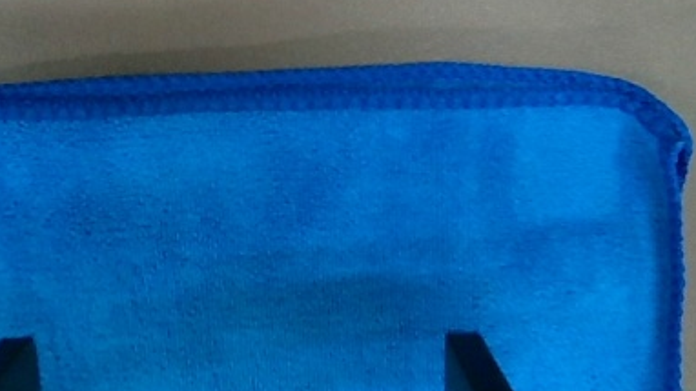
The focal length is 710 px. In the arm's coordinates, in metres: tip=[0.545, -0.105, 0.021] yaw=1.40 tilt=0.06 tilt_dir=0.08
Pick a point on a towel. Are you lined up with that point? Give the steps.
Towel: pixel (237, 259)
Spot straight below the gripper: (245, 306)
Gap right in the image ≈ -0.002 m
Gap up in the image ≈ 0.014 m
Image right, in the arm's axes = (cos(yaw), sin(yaw)) = (cos(1.40), sin(1.40)) = (0.170, 0.985)
Image up, in the arm's axes = (-sin(yaw), cos(yaw)) = (-0.985, 0.170)
Move = gap right * image right + gap up * image up = -0.002 * (0.170, 0.985) + 0.014 * (-0.985, 0.170) = (-0.014, 0.000) m
New position = tip + move = (0.545, -0.105) + (-0.014, 0.000) = (0.531, -0.105) m
Distance to move = sqrt((-0.014)^2 + 0.000^2) = 0.014 m
Lined up (within 0.02 m)? 0.014 < 0.02, so yes
